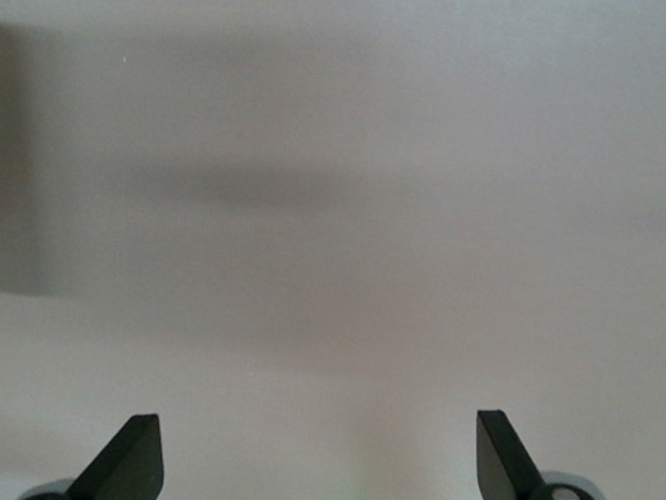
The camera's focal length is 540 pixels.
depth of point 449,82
About 42.7 cm

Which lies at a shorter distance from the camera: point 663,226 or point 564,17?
Point 564,17

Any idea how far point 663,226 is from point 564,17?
About 20.9 cm

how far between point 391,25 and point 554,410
About 42.1 cm

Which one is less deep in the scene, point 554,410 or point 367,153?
Point 367,153

